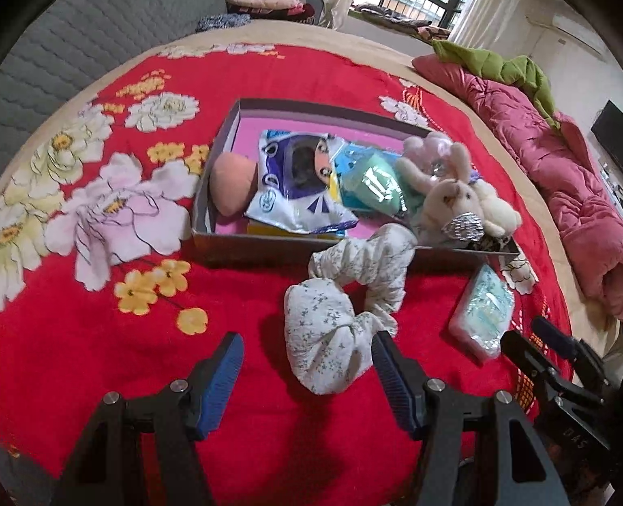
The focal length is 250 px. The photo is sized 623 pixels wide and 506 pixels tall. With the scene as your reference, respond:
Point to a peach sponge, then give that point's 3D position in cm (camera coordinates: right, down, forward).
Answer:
(231, 184), at (-5.5, -4.8, 16.2)

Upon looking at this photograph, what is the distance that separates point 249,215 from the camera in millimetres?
138

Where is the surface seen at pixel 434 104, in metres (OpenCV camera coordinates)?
(0.308, -0.381, 0.492)

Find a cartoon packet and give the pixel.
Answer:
(300, 178)

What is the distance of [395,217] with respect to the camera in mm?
196

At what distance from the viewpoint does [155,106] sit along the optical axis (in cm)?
24.6

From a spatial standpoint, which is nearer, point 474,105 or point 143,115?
point 143,115

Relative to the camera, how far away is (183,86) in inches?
11.44

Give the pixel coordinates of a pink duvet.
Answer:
(576, 190)

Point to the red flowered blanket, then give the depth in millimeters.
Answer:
(110,312), 114 millimeters

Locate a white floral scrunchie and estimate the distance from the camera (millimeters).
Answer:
[345,308], 123 millimeters

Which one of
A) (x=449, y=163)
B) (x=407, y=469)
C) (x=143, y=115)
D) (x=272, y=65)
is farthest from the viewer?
(x=272, y=65)

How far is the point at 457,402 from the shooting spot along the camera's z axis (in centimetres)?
6.0

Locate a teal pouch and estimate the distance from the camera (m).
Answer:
(373,186), 0.190 m

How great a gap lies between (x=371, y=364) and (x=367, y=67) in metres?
0.650

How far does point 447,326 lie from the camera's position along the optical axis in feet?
0.582

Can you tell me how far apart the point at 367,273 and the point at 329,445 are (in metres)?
0.105

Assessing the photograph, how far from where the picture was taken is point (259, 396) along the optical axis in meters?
0.122

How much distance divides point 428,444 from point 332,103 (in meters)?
0.420

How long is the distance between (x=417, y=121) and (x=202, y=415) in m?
0.511

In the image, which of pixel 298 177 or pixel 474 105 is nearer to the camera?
pixel 298 177

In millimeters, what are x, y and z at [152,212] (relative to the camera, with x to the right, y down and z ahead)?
(-121, -33, 161)

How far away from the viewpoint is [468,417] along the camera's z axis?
5.5 cm
